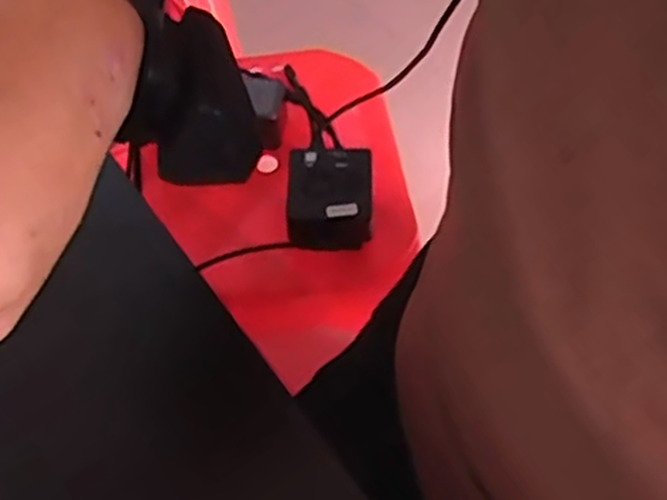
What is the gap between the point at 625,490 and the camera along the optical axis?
256 millimetres

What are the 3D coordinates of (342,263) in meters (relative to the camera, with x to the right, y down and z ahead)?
(0.008, 0.012, 0.731)

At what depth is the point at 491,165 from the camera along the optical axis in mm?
265

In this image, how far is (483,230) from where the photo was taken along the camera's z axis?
10.96 inches

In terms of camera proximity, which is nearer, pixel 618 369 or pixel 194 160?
pixel 618 369

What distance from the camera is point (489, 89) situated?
25.9 centimetres

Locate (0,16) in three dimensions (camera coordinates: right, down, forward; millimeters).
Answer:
(-88, -62, 216)

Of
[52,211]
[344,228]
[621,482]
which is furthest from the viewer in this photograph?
[344,228]

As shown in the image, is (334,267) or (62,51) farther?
(334,267)

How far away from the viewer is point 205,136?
267mm

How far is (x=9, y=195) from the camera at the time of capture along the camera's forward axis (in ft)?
0.64

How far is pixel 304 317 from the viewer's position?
28.84 inches

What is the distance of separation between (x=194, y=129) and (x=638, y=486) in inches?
6.79

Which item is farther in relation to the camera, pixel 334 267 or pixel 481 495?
pixel 334 267

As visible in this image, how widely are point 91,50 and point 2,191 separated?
5.3 centimetres

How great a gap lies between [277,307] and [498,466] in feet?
1.32

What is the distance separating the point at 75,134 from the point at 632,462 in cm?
18.1

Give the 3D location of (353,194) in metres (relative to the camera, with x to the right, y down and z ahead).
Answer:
(0.017, -0.047, 0.700)

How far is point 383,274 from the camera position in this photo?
74.2 cm

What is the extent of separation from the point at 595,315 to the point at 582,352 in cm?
1.2

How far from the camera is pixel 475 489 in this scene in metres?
0.38

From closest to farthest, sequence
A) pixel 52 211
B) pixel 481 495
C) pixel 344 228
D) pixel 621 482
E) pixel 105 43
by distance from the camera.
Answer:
pixel 52 211, pixel 105 43, pixel 621 482, pixel 481 495, pixel 344 228

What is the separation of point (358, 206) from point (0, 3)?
0.49m
